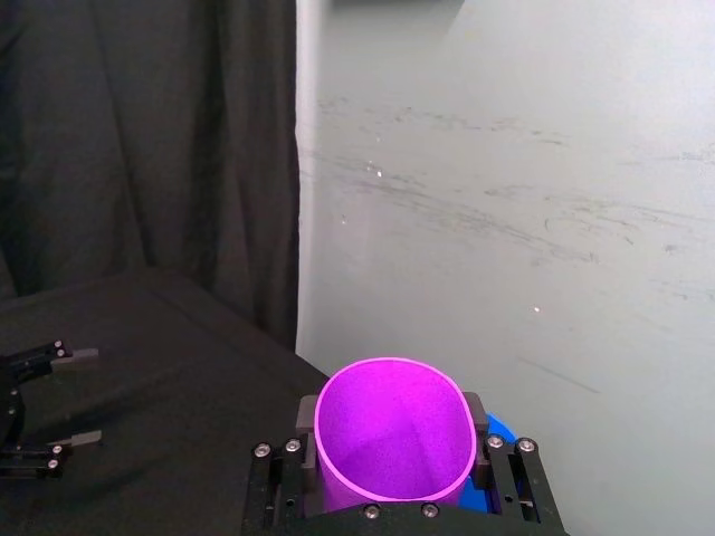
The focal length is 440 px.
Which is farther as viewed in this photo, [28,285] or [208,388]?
[28,285]

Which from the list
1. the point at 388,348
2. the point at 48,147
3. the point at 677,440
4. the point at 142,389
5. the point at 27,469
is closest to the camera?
the point at 27,469

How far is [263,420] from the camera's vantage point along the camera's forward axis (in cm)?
47.3

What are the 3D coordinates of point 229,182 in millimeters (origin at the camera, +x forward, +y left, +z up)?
(840, 243, 165)

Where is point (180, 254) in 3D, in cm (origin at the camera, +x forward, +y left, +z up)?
(84.0, 33.7, 2.8)

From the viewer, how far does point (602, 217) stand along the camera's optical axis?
54.6 cm

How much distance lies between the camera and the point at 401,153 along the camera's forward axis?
2.422 ft

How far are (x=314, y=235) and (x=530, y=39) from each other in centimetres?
56.0

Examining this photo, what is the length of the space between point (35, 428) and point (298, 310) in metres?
0.66

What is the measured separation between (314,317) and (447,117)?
568 mm

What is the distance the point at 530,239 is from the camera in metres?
0.62

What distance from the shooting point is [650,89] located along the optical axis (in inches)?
18.85

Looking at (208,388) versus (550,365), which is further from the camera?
(550,365)

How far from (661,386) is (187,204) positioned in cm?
79.2

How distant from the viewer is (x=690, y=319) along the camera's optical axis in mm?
510

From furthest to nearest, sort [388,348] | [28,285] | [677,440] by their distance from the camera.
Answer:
[388,348] → [28,285] → [677,440]

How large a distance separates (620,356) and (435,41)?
20.07 inches

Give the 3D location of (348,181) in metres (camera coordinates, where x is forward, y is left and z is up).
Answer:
(0.844, 0.016, 0.167)

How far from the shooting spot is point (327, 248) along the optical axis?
94.2 centimetres

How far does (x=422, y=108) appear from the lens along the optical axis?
68.6 cm

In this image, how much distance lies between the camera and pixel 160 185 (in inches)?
30.16

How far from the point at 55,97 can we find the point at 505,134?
645 mm

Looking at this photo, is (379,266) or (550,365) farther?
(379,266)
